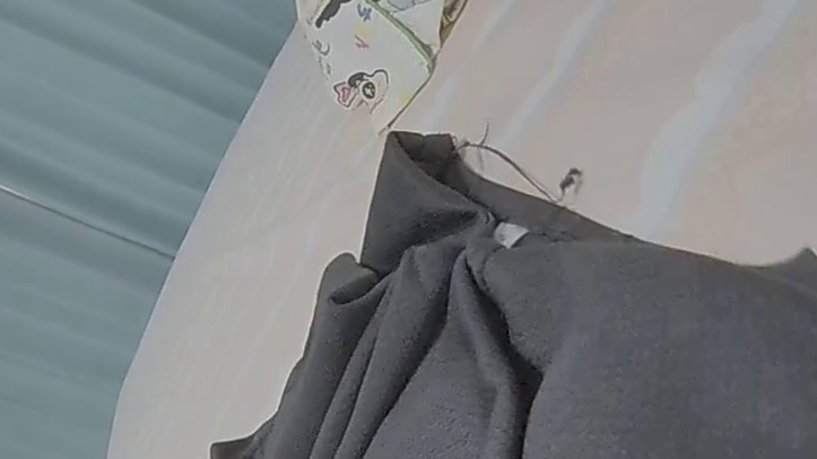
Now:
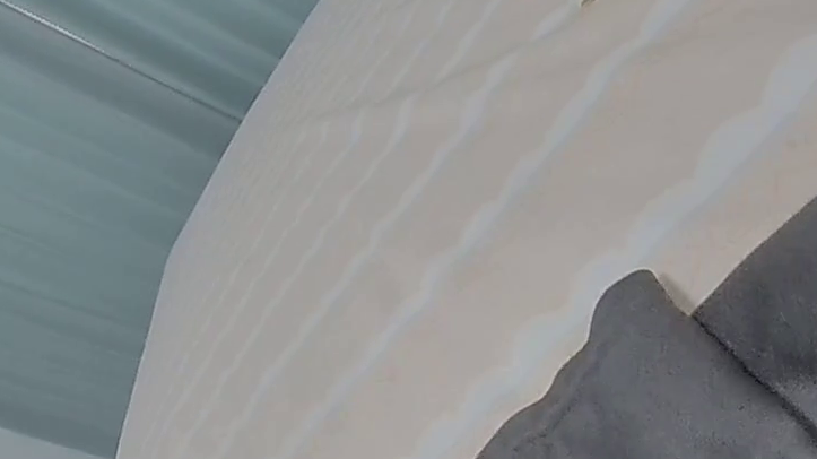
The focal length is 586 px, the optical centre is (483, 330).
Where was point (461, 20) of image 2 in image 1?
[313, 155]
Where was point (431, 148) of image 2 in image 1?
[287, 270]
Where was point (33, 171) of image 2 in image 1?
out of view
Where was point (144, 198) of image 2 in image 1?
[92, 340]
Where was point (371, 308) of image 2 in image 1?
[246, 412]
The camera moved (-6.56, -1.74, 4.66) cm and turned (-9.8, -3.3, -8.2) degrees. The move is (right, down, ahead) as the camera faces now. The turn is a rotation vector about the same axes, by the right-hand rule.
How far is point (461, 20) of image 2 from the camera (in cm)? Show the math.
Same point in image 1: (313, 155)
Lens distortion: too large to triangulate
Depth ~ 35.7 cm
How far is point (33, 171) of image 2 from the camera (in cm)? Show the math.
Same point in image 1: out of view, so can't triangulate
Depth ~ 144.7 cm
